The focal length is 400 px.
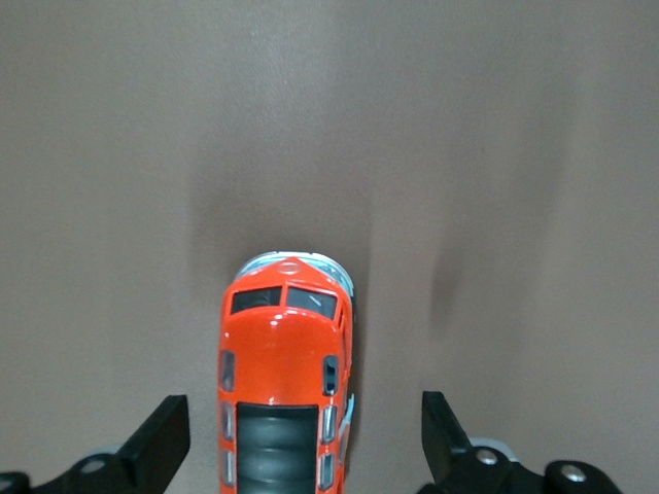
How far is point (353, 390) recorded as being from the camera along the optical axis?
7.37 inches

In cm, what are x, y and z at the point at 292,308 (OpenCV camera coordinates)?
(-1.3, 1.8, 13.0)

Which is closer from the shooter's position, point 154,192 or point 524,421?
point 154,192

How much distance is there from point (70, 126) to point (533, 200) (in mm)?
200

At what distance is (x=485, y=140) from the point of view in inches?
6.65

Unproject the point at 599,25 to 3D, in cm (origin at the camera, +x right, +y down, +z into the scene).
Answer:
(10.9, -9.2, 16.2)

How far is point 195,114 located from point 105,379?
5.03 inches

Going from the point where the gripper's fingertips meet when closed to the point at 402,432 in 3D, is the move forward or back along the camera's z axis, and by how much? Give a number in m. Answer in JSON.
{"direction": "forward", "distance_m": 0.027}

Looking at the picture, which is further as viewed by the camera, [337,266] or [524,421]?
[524,421]

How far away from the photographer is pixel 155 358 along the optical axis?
183 millimetres

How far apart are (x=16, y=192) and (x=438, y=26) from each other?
191 mm

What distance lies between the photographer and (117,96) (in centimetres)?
16.4

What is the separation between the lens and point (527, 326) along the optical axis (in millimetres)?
183

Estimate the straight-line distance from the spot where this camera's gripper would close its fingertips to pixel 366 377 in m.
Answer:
0.034

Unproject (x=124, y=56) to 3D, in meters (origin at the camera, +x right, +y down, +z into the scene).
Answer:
(-0.085, -0.080, 0.161)

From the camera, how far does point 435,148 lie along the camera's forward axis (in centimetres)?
16.9

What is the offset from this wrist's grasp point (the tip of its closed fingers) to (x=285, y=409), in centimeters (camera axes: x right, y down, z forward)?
(-0.5, -1.1, -3.5)

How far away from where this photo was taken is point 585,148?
17.0cm

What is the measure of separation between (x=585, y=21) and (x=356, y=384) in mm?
183

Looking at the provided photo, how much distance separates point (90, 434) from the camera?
0.621ft

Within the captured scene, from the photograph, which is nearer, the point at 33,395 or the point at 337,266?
the point at 337,266

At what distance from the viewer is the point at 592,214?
0.175 m

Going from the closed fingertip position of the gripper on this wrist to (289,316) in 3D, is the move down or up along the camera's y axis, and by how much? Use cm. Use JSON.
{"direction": "up", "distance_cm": 4.1}

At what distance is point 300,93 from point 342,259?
0.238 feet

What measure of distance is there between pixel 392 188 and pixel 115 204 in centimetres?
12.0
